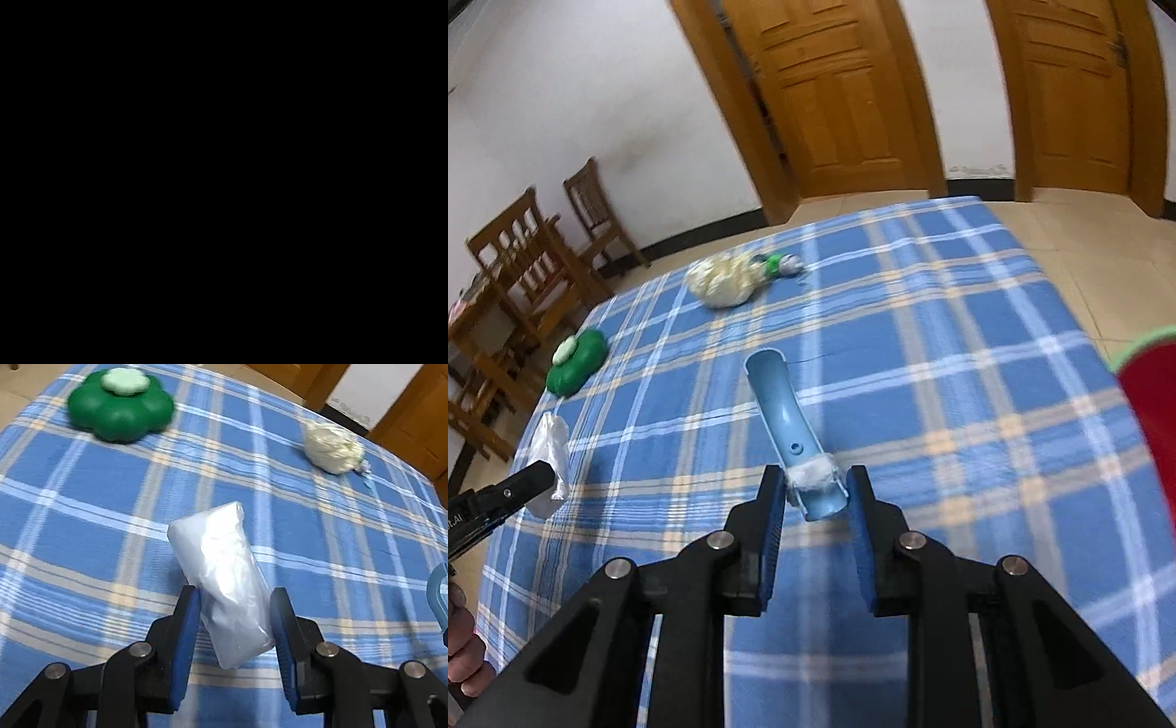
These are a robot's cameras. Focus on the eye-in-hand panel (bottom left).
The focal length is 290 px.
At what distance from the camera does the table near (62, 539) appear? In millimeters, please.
Its depth is about 155 millimeters.

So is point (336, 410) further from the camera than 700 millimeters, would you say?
Yes

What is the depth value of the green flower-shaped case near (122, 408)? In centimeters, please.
The depth is 19.4 centimeters.

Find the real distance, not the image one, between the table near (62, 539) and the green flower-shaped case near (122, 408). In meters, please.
The distance is about 0.109 meters.

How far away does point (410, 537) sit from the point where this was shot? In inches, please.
It's 11.2 inches away.

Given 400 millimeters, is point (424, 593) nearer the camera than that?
Yes

